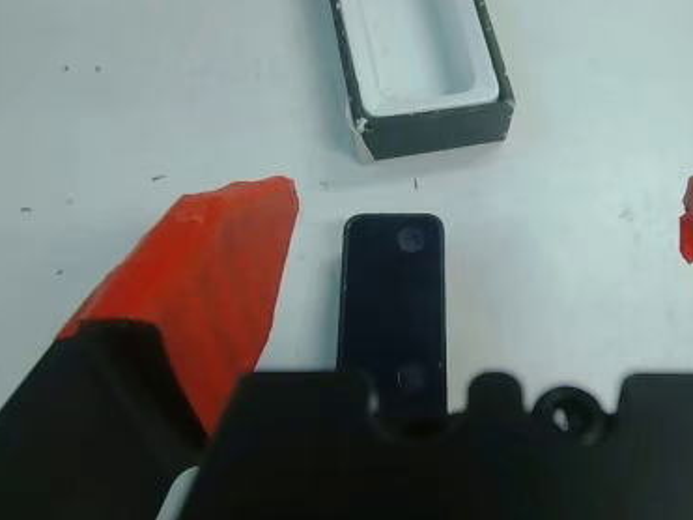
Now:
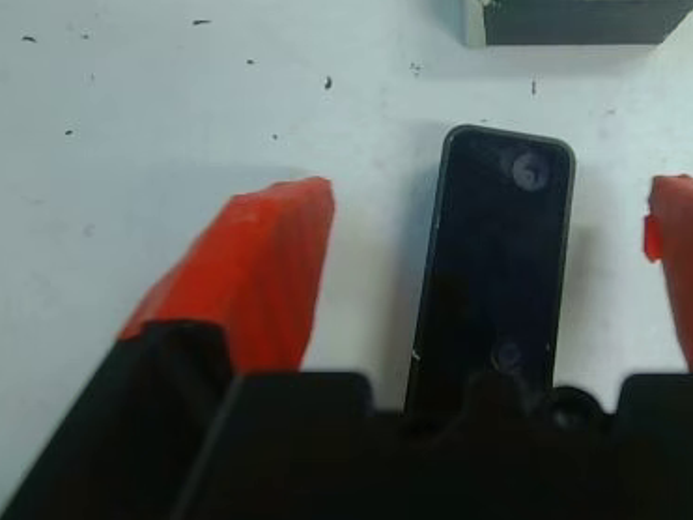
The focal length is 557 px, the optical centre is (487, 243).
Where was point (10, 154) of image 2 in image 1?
[14, 290]
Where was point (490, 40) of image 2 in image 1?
[375, 156]
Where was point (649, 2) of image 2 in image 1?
[478, 113]
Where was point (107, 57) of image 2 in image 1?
[88, 210]
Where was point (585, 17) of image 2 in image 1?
[438, 130]
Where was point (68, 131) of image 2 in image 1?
[59, 267]
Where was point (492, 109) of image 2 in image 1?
[384, 204]
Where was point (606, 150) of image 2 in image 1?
[474, 220]
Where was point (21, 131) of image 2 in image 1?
[23, 273]
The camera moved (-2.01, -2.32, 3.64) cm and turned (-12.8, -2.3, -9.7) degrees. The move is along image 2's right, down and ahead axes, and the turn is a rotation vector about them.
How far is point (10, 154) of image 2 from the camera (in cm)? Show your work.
In image 1: (14, 290)
Lens distortion: small
Without the rotation = (14, 290) rotated by (12.8, 2.3, 9.7) degrees = (51, 88)
Disparity in y = 88 - 154 = -66 px
Pixels from centre = 88 - 243 = -155 px
Depth = (focal length * move down - pixels from centre * move ahead) / disparity = (557 * (-2.32) - (-155) * 3.64) / (-66) = (-1292.24 - (-564.2)) / (-66) = -728.04 / (-66) = 11.0 cm
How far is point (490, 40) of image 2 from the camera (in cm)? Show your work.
In image 1: (375, 156)
Lens distortion: small
Without the rotation = (375, 156) rotated by (12.8, 2.3, 9.7) degrees = (420, 6)
Disparity in x = 420 - 490 = -70 px
Pixels from centre = 420 - 487 = -67 px
Depth = (focal length * move right - pixels from centre * move ahead) / disparity = (557 * (-2.01) - (-67) * 3.64) / (-70) = (-1119.57 - (-243.88)) / (-70) = -875.69 / (-70) = 12.5 cm
